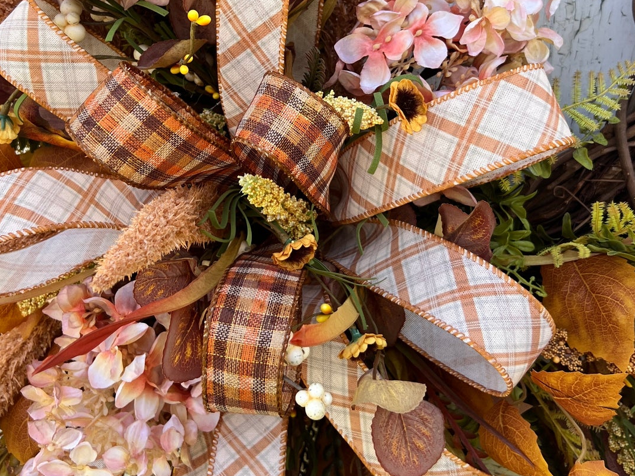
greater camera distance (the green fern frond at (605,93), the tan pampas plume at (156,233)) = The green fern frond
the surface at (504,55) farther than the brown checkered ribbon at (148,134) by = 10.4 cm
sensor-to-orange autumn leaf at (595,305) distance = 73.0 cm
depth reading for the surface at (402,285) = 69.9 cm
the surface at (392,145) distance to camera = 70.9 cm
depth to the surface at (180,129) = 66.7 cm
